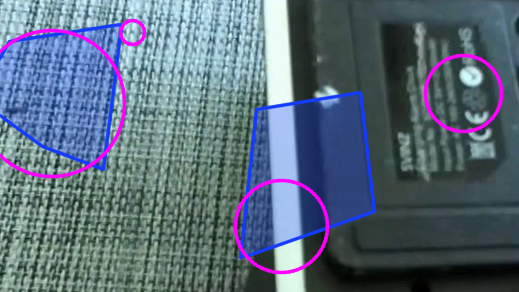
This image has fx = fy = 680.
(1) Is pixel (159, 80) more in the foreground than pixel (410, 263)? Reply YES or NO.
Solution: NO
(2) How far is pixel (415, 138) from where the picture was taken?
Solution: The depth is 14.5 centimeters.
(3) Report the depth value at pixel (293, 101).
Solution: Depth: 15.3 centimeters.
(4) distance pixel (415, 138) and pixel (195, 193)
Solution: Straight line: 8.3 centimeters.
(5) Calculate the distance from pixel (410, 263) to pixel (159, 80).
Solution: About 11.6 centimeters, straight-line.
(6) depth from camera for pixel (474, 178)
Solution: 14.0 centimeters.
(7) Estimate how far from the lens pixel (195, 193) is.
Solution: 20.7 centimeters, roughly.
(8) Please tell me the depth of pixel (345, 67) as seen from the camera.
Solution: About 15.3 centimeters.
